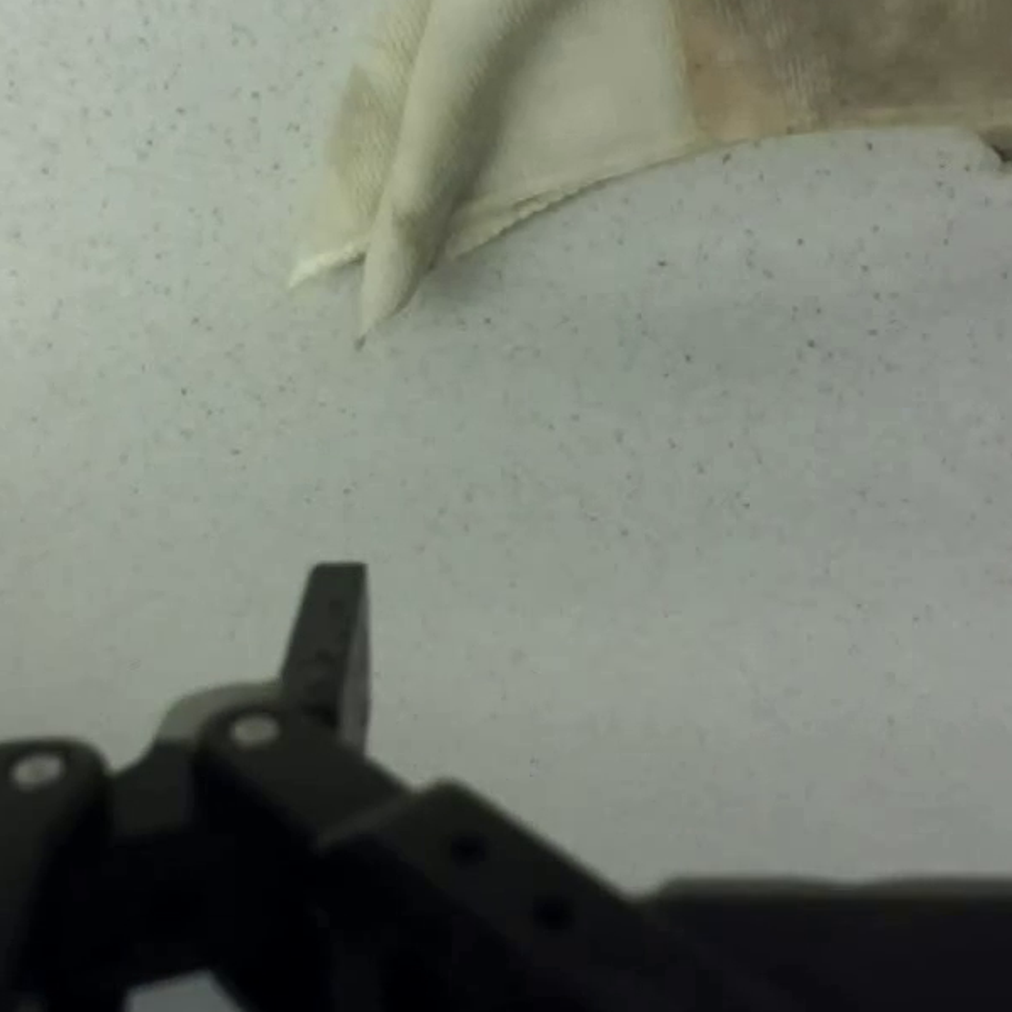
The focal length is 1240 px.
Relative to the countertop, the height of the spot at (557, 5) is 2.7 cm.
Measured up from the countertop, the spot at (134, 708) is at 0.0 cm.
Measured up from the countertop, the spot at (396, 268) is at 3.9 cm.
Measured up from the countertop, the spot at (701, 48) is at 2.0 cm.
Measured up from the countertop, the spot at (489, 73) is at 3.4 cm.
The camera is 31.5 cm above the countertop.
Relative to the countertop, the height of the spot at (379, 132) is 2.5 cm.
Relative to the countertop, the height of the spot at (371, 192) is 2.8 cm.
